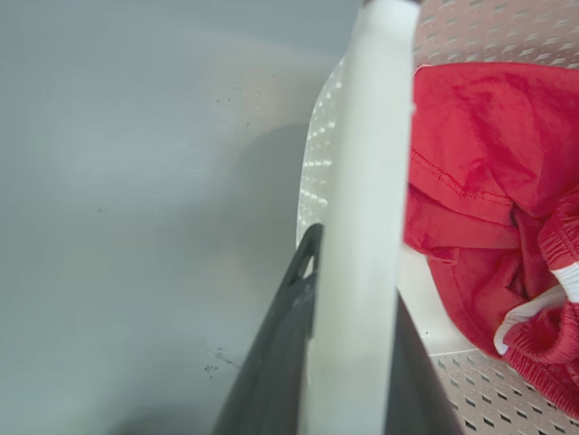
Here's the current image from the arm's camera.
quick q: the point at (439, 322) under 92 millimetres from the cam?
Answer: no
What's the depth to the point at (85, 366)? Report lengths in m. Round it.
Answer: I'd estimate 0.20 metres.
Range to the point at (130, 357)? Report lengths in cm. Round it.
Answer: The point at (130, 357) sits about 21 centimetres away.
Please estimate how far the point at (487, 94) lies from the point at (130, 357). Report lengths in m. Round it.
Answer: Roughly 0.25 metres.
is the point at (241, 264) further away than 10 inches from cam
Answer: no
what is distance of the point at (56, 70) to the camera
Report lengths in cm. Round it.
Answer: I'd estimate 19 centimetres.
